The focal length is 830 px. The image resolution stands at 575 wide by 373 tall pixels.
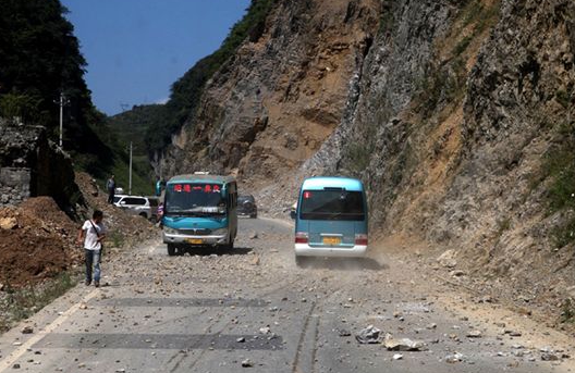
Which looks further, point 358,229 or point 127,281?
point 358,229

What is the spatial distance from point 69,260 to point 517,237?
11.2 meters

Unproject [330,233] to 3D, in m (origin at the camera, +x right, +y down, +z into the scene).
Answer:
(1.14, 1.24, 22.00)

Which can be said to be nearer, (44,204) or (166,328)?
(166,328)

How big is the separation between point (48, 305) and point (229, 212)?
12.8 meters

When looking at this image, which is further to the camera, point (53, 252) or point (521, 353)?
point (53, 252)

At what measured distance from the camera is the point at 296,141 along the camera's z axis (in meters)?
75.8

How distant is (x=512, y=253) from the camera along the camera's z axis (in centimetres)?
1776

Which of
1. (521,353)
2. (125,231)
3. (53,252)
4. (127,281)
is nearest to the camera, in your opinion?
(521,353)

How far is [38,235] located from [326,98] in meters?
52.9

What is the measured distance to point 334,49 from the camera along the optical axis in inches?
2961

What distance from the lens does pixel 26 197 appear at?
3015 centimetres

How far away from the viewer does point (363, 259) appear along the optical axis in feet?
79.8

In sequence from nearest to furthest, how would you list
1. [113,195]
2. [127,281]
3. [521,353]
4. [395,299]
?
[521,353]
[395,299]
[127,281]
[113,195]

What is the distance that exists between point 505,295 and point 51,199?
19193 mm

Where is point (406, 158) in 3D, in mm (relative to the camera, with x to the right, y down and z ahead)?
(4836, -1148, 33727)

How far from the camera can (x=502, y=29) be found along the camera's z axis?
25834mm

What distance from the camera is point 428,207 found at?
27.6 m

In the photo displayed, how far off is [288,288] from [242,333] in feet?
18.8

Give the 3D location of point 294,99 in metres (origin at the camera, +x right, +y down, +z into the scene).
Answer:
(0.66, -8.14, 77.87)

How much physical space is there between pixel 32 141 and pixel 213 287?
16.4m

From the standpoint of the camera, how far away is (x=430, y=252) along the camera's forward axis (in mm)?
24122

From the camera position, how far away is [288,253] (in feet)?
87.5
